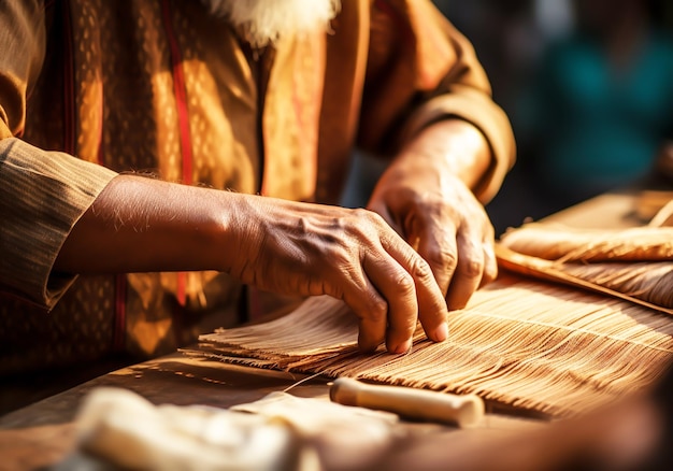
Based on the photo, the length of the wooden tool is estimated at 11.0 cm.
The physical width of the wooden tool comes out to 2.1 cm.
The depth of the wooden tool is 83.5 cm.
